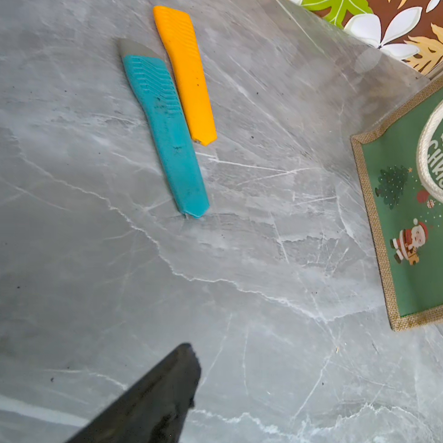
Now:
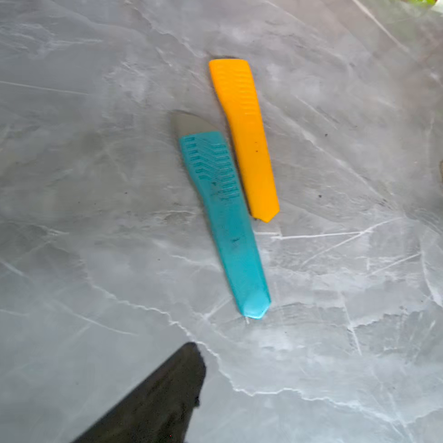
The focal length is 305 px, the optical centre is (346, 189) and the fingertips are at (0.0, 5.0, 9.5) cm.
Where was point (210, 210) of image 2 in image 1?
[153, 121]
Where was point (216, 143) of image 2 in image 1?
[160, 68]
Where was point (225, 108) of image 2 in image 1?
[168, 46]
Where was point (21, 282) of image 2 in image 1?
out of view
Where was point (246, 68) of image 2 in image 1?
[188, 20]
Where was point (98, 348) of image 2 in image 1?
[31, 216]
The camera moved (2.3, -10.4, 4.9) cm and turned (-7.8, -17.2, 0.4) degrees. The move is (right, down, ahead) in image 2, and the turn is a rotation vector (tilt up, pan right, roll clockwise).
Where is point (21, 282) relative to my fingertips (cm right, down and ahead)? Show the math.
In image 1: out of view, so can't triangulate
Depth: about 18.2 cm
Right of the camera: about -19.5 cm
Down from the camera: about 5.2 cm
From the fingertips = (right, down, depth) - fingertips = (-19.5, 5.2, 18.2) - (0.0, 5.0, 9.5) = (-19.5, 0.2, 8.7) cm
Is that point where the fingertips would close? no
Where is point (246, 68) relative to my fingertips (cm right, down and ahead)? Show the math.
In image 1: (188, 20)
Lens distortion: small, but non-square pixels can throw off triangulation
Depth: about 27.6 cm
Right of the camera: about -9.0 cm
Down from the camera: about -10.3 cm
From the fingertips = (right, down, depth) - fingertips = (-9.0, -10.3, 27.6) - (0.0, 5.0, 9.5) = (-9.0, -15.3, 18.1) cm
Is that point where the fingertips would close? no
